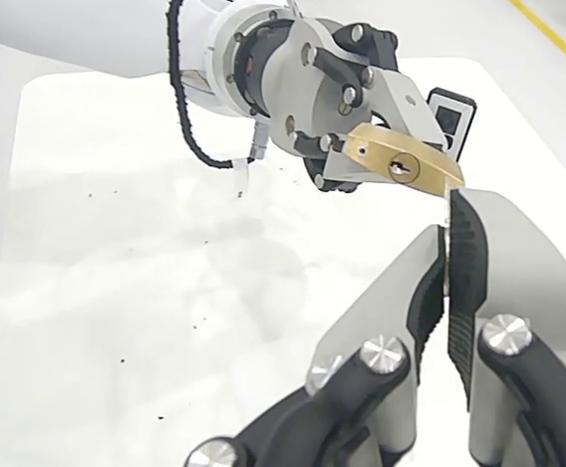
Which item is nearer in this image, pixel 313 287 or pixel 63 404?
pixel 63 404

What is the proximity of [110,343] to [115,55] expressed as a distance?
21.9 cm

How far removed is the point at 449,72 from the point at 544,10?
252.5cm

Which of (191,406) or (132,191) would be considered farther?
(132,191)

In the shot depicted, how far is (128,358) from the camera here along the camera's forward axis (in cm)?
40.9

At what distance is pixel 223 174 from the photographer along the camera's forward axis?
534mm

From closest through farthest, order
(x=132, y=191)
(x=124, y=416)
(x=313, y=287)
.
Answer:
(x=124, y=416) → (x=313, y=287) → (x=132, y=191)

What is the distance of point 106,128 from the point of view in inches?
23.13

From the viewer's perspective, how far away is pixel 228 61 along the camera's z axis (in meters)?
0.32

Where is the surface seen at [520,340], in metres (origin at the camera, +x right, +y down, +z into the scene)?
(0.041, 0.019, 0.076)

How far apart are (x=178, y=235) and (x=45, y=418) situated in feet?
0.59

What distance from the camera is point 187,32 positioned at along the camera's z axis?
12.84 inches

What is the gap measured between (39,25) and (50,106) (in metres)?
0.30

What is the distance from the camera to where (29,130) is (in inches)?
23.26

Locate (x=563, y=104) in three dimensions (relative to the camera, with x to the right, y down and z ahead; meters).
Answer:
(1.264, -0.602, 1.901)

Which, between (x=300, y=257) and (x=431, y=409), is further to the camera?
(x=300, y=257)

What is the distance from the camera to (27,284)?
1.503ft

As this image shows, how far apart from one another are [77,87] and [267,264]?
1.191ft

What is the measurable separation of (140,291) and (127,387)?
0.09m

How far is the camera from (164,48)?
336 mm

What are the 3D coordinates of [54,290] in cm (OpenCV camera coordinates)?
(-18.8, 4.7, 45.3)

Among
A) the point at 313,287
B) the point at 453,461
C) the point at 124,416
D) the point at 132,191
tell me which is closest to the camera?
the point at 453,461

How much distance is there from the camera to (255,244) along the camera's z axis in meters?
0.47
